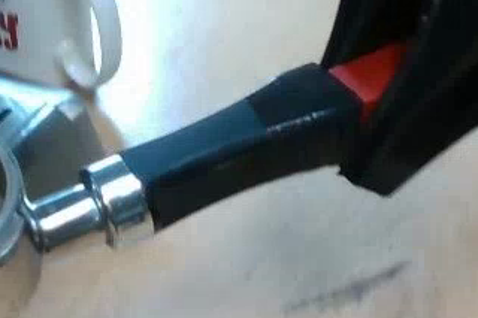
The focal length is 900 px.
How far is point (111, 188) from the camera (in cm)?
24.9
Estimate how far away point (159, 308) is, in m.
0.430
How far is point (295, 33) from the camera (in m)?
0.602
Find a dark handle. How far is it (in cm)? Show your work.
Location: (292, 126)
Edge pixels: (147, 196), (356, 96)
Span in pixels = sqrt((356 - 147)**2 + (196 - 96)**2) = 232 px
Physical span ~ 7.1 cm
Distance from the camera = focal length * physical span / span in pixels = 900 * 7.1 / 232 = 27.5 cm
